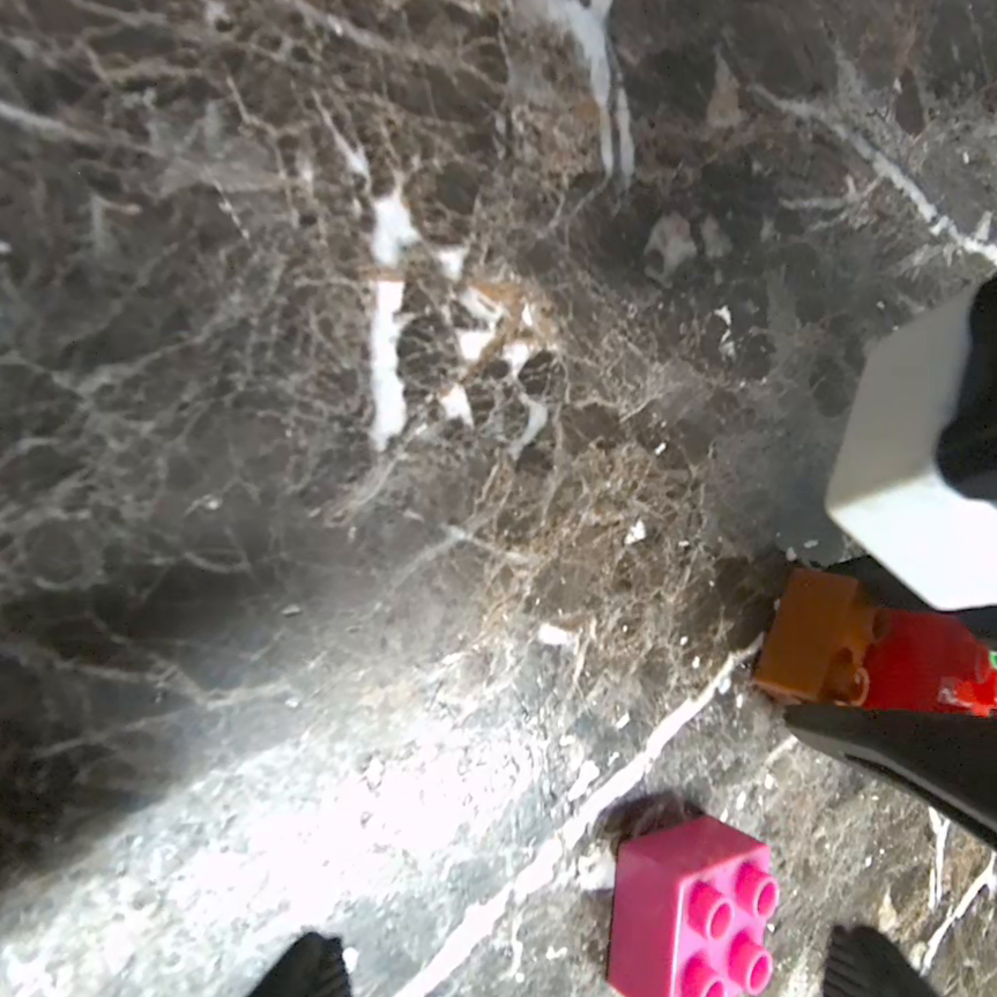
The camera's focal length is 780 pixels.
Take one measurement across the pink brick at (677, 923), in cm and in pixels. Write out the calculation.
Physical span ~ 3.6 cm
Opposite edges: (614, 918), (765, 930)
Span in pixels = sqrt((765 - 614)**2 + (930 - 918)**2) = 151 px
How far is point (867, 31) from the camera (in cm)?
21.1
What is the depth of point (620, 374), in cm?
16.4
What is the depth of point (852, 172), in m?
0.212
